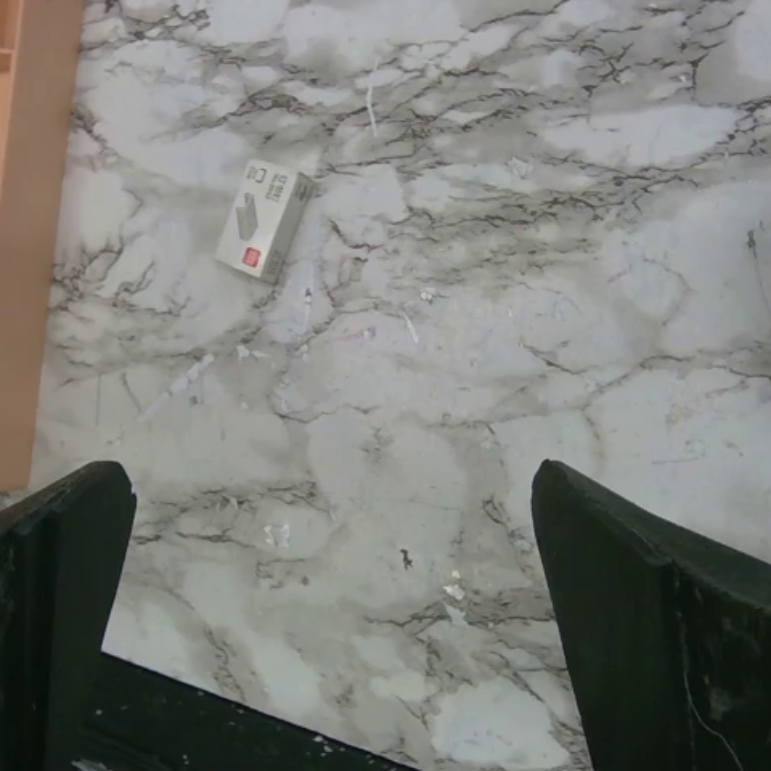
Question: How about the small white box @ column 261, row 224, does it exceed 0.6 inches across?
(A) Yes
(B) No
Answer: (A)

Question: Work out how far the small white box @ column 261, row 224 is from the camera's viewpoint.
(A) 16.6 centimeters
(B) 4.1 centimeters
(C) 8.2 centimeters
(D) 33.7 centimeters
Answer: (D)

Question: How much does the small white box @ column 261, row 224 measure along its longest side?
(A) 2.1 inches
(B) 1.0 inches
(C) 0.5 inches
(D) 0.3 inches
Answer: (A)

